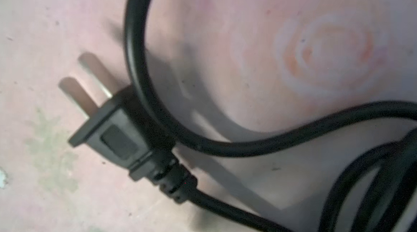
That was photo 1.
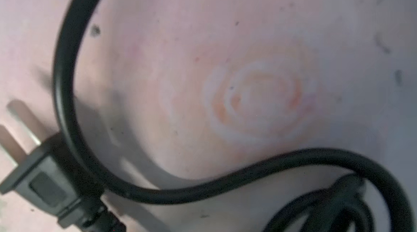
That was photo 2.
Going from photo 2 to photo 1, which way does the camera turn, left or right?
Left.

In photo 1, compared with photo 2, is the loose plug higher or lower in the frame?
Higher.

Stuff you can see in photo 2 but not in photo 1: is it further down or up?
Up.

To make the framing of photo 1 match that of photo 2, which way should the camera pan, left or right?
Right.

